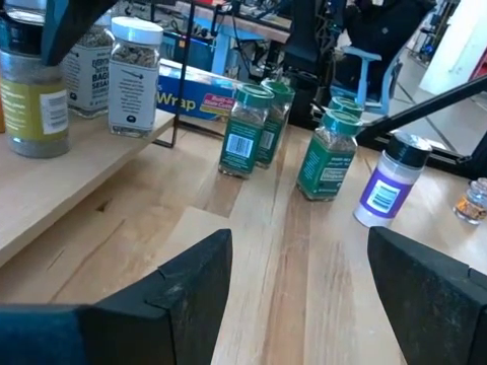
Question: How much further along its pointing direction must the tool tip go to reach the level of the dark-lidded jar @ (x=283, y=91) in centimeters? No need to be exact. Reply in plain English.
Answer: The dark-lidded jar @ (x=283, y=91): 33 cm.

